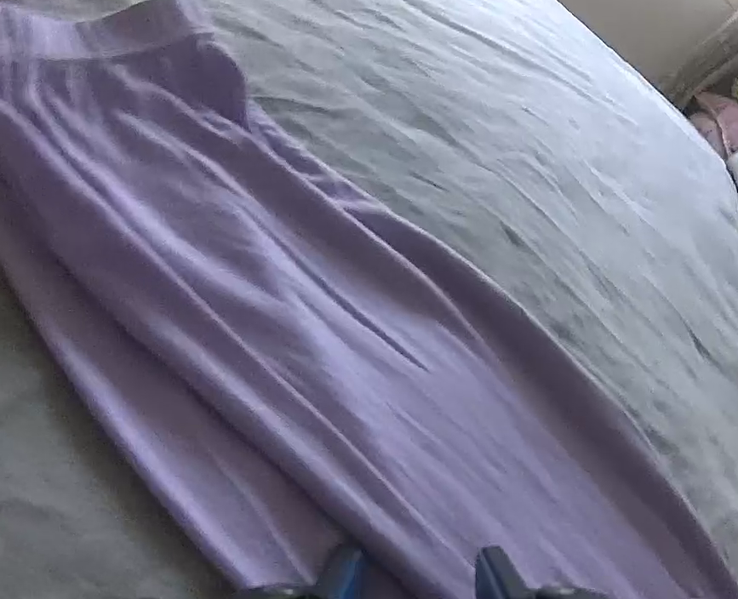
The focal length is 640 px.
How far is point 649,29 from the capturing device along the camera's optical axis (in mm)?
2152

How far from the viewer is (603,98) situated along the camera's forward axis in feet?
2.688

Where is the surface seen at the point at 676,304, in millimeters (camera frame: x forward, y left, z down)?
(454, -237, -3)

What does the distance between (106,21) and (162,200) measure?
0.076 meters

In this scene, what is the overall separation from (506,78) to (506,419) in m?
0.430

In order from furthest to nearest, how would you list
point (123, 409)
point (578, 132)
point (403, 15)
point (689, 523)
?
point (578, 132)
point (403, 15)
point (689, 523)
point (123, 409)

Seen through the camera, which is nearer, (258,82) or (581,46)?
(258,82)

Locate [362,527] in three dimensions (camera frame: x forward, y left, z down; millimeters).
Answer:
(145, 2, 54)

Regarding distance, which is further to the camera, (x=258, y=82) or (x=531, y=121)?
(x=531, y=121)

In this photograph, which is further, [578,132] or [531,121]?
[578,132]

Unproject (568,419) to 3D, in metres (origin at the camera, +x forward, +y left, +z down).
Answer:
(0.231, -0.076, 0.045)

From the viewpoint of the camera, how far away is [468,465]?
0.595 feet

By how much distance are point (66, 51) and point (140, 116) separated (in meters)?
0.035

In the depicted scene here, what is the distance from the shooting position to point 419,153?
1.097 ft

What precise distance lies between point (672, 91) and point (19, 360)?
2456 mm

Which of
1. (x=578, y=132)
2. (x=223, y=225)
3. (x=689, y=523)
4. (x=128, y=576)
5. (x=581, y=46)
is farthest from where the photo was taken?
(x=581, y=46)

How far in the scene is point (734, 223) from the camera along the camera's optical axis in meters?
0.905

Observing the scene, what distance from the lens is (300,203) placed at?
22.0cm

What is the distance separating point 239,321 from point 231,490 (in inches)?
2.00

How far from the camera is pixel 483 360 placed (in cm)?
22.3

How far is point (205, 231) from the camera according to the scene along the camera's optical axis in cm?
18.7

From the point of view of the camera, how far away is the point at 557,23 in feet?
3.482

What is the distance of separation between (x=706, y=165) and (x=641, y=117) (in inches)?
11.22
